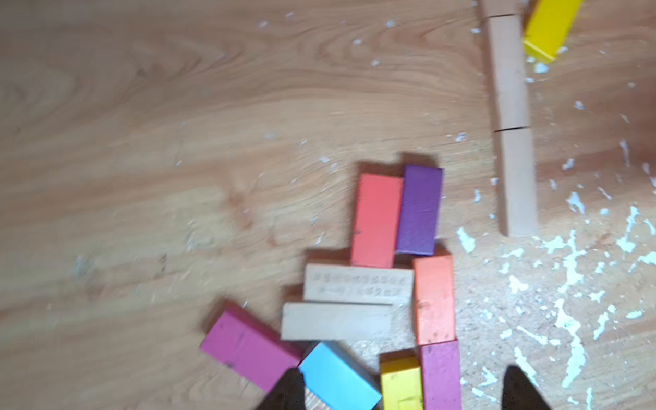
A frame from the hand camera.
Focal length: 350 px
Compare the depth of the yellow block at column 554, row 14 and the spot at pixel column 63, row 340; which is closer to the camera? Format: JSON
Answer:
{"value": "yellow block at column 554, row 14"}
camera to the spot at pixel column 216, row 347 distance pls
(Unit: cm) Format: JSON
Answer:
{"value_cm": 25.9}
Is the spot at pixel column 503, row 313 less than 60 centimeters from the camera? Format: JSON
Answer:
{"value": true}
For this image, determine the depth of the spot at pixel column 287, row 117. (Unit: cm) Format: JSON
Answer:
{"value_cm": 25.4}
